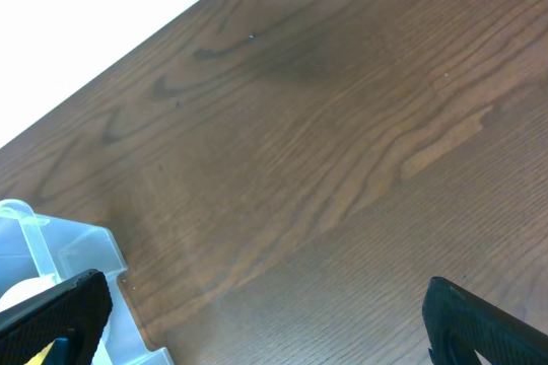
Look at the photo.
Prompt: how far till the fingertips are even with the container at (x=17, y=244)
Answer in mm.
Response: The container at (x=17, y=244) is 225 mm ahead.

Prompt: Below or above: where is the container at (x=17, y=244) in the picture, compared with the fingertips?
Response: In the picture, the container at (x=17, y=244) is above the fingertips.

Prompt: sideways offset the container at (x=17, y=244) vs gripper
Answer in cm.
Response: 27.2 cm left, roughly.

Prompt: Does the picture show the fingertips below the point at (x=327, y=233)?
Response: Yes.

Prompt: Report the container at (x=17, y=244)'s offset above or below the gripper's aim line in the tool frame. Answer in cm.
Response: Go 14.3 cm down.

